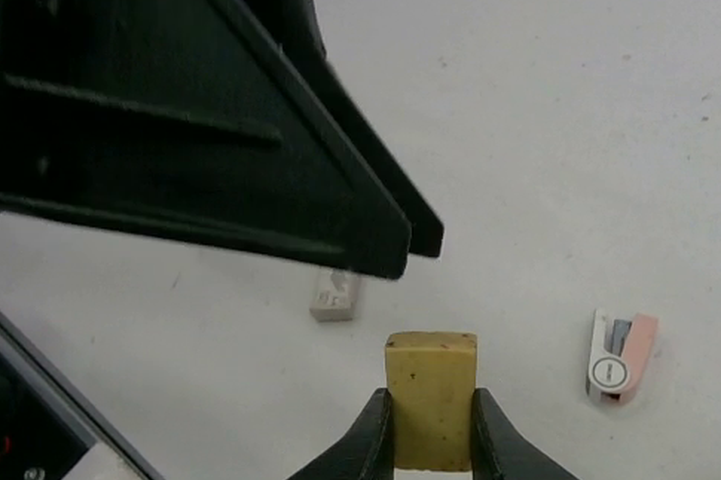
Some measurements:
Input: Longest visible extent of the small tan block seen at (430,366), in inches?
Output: 1.3
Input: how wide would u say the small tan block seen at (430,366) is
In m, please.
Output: 0.019
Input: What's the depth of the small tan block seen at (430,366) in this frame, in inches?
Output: 5.4
